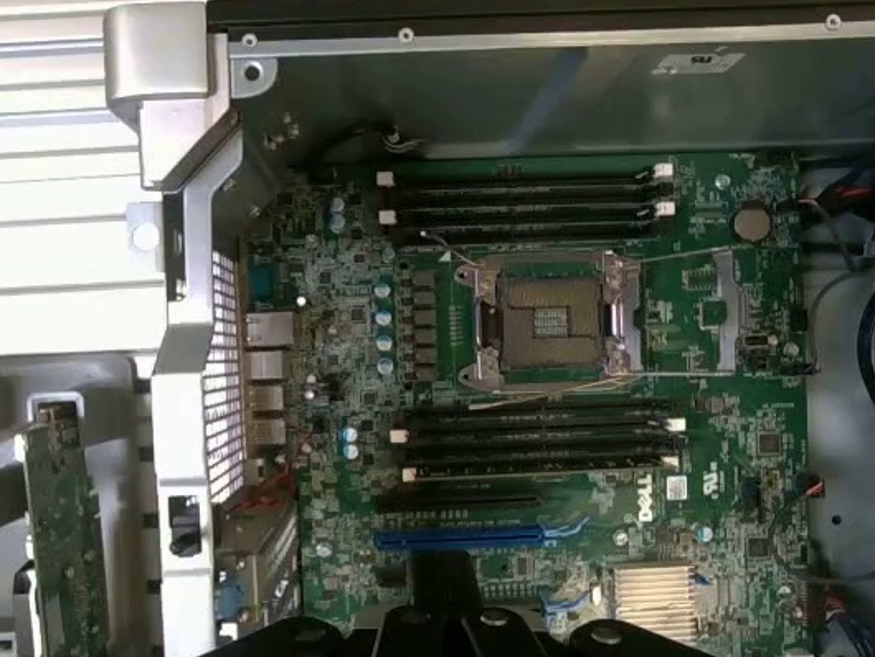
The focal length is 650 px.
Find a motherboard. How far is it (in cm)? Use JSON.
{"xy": [529, 363], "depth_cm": 35.3}
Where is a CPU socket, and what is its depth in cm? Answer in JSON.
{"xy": [550, 312], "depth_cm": 35.5}
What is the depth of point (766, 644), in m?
0.359
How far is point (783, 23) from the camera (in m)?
0.208
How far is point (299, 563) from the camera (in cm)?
35.7
